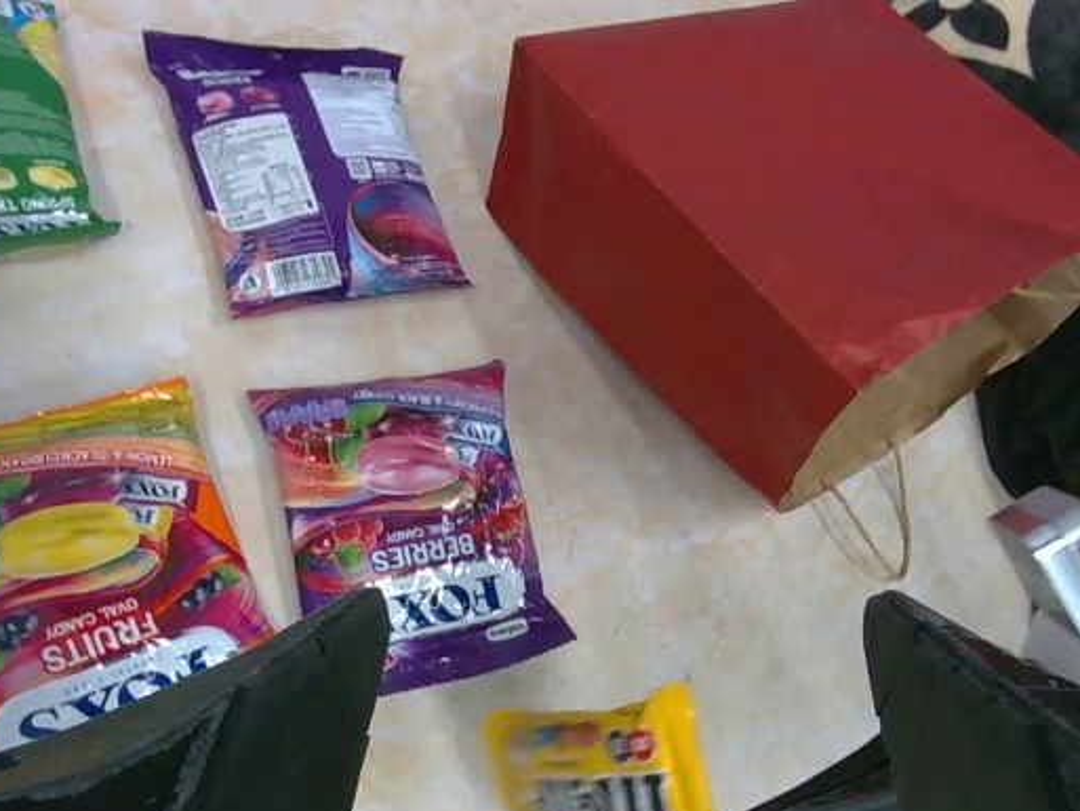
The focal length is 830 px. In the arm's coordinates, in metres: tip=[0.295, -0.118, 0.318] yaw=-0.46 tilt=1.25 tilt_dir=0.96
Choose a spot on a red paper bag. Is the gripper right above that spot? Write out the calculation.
Red paper bag: at (786, 205)
Where the gripper would land: (381, 731)
Error right in the image ~ 0.150 m
Error up in the image ~ 0.249 m
Image right, in the arm's axes = (cos(yaw), sin(yaw)) = (cos(-0.46), sin(-0.46)) = (0.896, -0.444)
Image up, in the arm's axes = (-sin(yaw), cos(yaw)) = (0.444, 0.896)
Move = error right * image right + error up * image up = 0.150 * (0.896, -0.444) + 0.249 * (0.444, 0.896) = (0.245, 0.157) m
New position = tip + move = (0.295, -0.118) + (0.245, 0.157) = (0.540, 0.039) m
Length of the move = sqrt(0.245**2 + 0.157**2) = 0.291 m
Lined up (within 0.02 m)? 0.291 >= 0.02, so no
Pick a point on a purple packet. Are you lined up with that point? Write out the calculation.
Purple packet: at (304, 163)
Where the gripper would land: (381, 731)
Error right in the image ~ -0.078 m
Error up in the image ~ 0.286 m
Image right, in the arm's axes = (cos(yaw), sin(yaw)) = (cos(-0.46), sin(-0.46)) = (0.896, -0.444)
Image up, in the arm's axes = (-sin(yaw), cos(yaw)) = (0.444, 0.896)
Move = error right * image right + error up * image up = -0.078 * (0.896, -0.444) + 0.286 * (0.444, 0.896) = (0.057, 0.291) m
New position = tip + move = (0.295, -0.118) + (0.057, 0.291) = (0.352, 0.173) m
Length of the move = sqrt(0.057**2 + 0.291**2) = 0.297 m
Lined up (within 0.02 m)? 0.297 >= 0.02, so no
